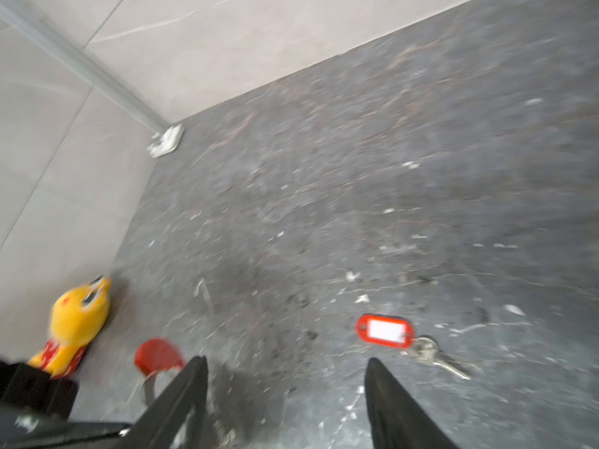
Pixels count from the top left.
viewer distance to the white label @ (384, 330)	22.9 cm
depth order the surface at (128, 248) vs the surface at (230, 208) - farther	the surface at (128, 248)
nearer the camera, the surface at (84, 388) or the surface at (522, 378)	the surface at (522, 378)
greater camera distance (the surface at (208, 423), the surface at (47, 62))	the surface at (47, 62)
